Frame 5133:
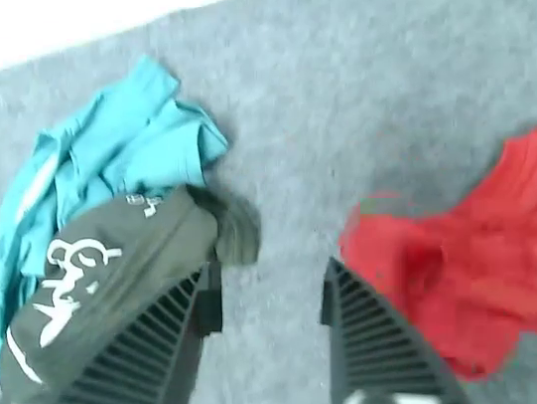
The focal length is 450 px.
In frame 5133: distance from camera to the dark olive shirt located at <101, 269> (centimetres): 29.8
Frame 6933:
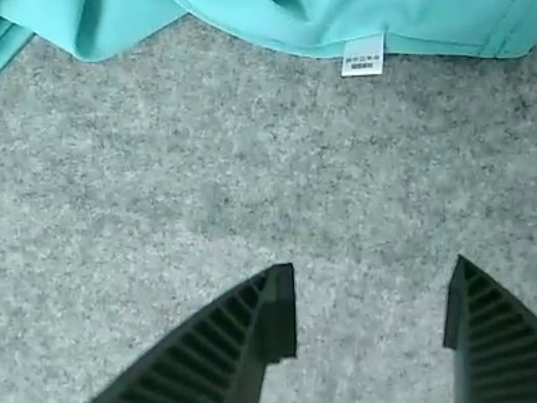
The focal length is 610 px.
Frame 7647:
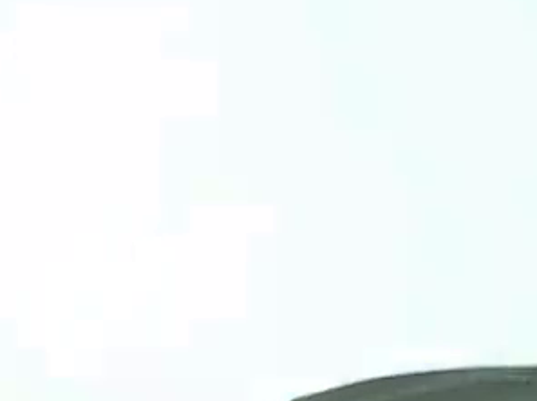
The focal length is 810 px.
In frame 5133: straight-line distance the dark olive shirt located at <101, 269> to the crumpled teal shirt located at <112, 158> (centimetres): 10.8
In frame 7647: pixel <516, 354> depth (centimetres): 53.9
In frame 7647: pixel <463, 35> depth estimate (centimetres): 50.0
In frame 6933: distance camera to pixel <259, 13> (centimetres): 17.9
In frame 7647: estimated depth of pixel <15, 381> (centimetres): 59.7
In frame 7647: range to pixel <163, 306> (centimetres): 56.2
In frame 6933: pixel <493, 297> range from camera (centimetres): 11.3
